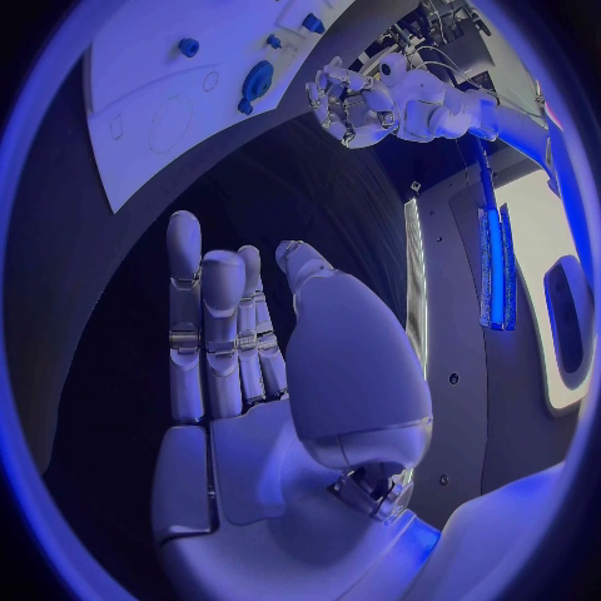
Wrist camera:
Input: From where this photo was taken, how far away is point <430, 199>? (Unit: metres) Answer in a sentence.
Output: Its depth is about 2.08 m.
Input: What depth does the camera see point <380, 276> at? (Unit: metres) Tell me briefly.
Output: Roughly 1.40 m from the viewpoint.
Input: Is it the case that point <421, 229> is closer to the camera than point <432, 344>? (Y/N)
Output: N
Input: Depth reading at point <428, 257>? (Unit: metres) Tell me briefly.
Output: 1.82 m or so.
